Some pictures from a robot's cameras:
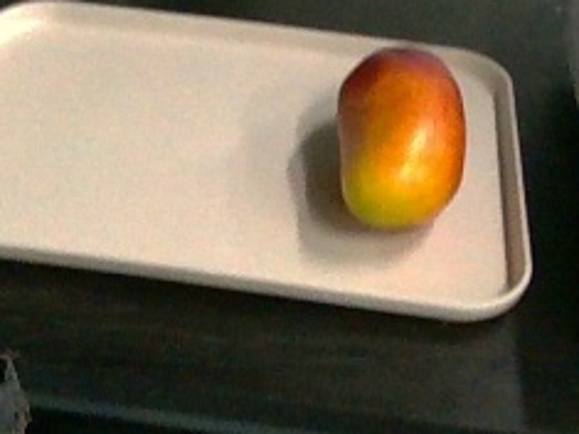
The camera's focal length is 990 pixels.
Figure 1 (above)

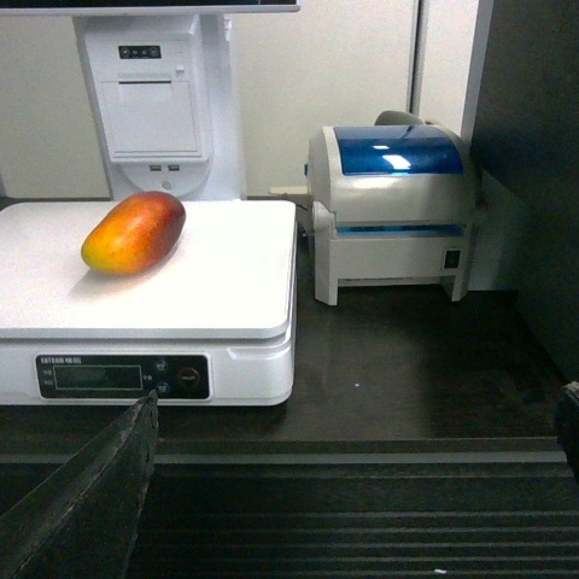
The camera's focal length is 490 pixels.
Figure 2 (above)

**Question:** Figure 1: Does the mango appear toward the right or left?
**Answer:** right

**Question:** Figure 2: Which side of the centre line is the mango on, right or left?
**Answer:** left

